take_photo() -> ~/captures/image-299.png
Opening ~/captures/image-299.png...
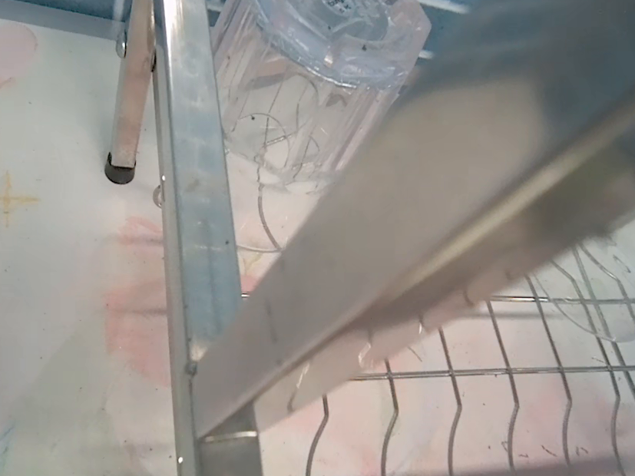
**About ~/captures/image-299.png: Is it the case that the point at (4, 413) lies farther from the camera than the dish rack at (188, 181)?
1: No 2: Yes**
2

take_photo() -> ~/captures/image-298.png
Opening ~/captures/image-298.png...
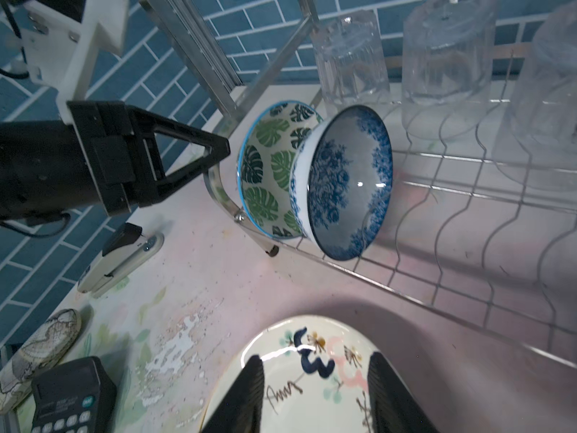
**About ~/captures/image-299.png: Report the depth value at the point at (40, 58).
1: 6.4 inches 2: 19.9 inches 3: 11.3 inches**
3

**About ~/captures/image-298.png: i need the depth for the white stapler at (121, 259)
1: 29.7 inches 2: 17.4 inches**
2

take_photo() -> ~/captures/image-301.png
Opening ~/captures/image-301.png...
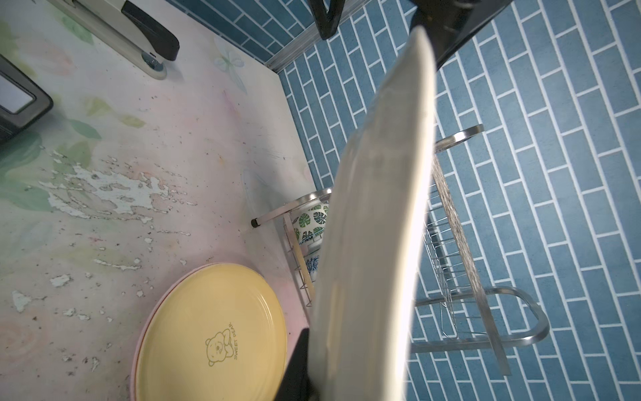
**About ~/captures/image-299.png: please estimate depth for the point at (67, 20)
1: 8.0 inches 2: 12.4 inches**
2

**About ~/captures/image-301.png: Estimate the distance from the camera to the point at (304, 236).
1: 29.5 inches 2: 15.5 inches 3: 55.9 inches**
2

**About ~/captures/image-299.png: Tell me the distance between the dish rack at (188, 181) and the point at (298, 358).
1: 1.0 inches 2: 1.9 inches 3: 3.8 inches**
2

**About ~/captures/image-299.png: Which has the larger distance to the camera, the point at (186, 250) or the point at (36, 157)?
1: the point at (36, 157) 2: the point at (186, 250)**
1

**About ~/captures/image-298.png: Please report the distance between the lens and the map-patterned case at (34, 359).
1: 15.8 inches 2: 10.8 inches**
1

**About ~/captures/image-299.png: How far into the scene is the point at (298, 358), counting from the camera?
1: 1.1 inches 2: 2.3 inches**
2

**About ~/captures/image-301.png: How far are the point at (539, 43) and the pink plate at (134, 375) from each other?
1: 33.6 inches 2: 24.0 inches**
1

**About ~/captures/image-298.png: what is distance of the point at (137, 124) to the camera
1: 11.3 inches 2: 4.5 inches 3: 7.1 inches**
3

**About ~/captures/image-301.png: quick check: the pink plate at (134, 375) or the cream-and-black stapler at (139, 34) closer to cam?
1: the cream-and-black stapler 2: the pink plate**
2

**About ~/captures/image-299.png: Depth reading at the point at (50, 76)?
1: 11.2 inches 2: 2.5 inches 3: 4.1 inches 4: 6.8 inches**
1

